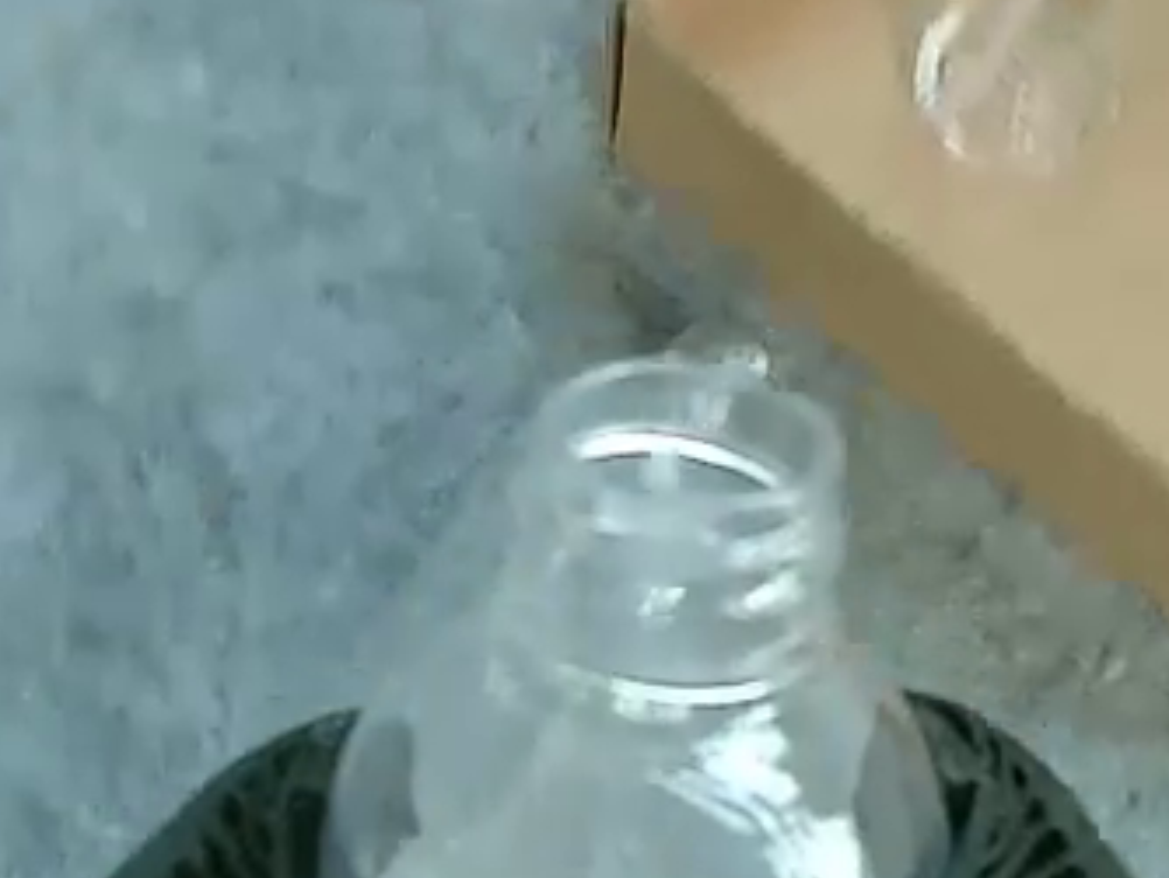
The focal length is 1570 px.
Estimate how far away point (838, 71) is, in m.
0.278
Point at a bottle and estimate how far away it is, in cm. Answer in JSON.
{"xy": [638, 823], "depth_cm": 11.9}
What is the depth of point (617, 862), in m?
0.119
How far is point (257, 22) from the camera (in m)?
0.273
